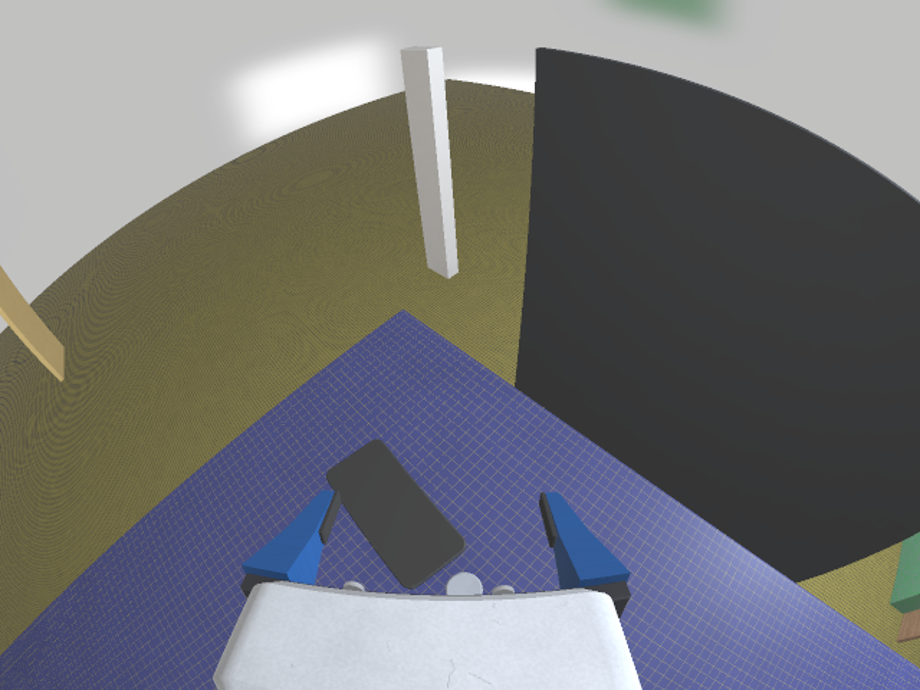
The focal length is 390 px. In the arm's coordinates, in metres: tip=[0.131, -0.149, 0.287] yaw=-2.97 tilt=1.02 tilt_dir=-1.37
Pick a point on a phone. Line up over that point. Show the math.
Phone: pixel (396, 515)
Where the gripper would land, going straight down: (465, 575)
Error right in the picture ≈ -0.067 m
Error up in the picture ≈ 0.059 m
Picture right, in the arm's axes = (cos(yaw), sin(yaw)) = (cos(-2.97), sin(-2.97)) = (-0.985, -0.171)
Picture up, in the arm's axes = (-sin(yaw), cos(yaw)) = (0.171, -0.985)
Move = error right × picture right + error up × picture up = -0.067 × (-0.985, -0.171) + 0.059 × (0.171, -0.985) = (0.076, -0.047) m
Goal = tip + move = (0.131, -0.149) + (0.076, -0.047) = (0.207, -0.196) m
Distance to move = √(0.076² + (-0.047)²) = 0.089 m
Lined up before the move (within 0.02 m)? 0.089 ≥ 0.02, so no
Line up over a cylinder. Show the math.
Cylinder: pixel (463, 585)
Where the gripper would land, going straight down: (465, 575)
Error right in the picture ≈ -0.001 m
Error up in the picture ≈ -0.011 m
Picture right, in the arm's axes = (cos(yaw), sin(yaw)) = (cos(-2.97), sin(-2.97)) = (-0.985, -0.171)
Picture up, in the arm's axes = (-sin(yaw), cos(yaw)) = (0.171, -0.985)
Move = error right × picture right + error up × picture up = -0.001 × (-0.985, -0.171) + (-0.011) × (0.171, -0.985) = (-0.001, 0.011) m
Goal = tip + move = (0.131, -0.149) + (-0.001, 0.011) = (0.130, -0.138) m
Distance to move = √((-0.001)² + 0.011²) = 0.011 m
Lined up before the move (within 0.02 m)? 0.011 < 0.02, so yes
